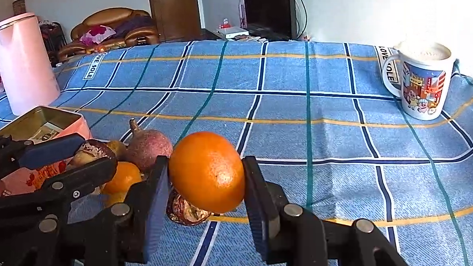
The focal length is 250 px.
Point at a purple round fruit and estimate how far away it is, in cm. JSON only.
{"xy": [148, 144], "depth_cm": 23.8}
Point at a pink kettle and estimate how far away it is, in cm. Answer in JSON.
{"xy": [23, 64], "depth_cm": 42.2}
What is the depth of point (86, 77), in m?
0.537
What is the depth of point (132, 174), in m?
0.221
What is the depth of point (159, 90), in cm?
44.4
